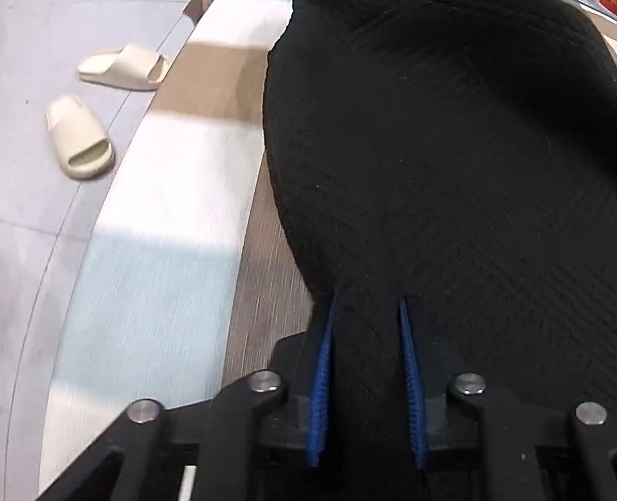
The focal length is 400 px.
Give the depth of the surface at 262,10 relative to the camera. [centimeters]
26.1 centimeters.
In this image, which is closer: the black ribbed knit garment at 509,185 or the surface at 226,48?
The black ribbed knit garment at 509,185.
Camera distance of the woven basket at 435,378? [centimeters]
No woven basket in this image.
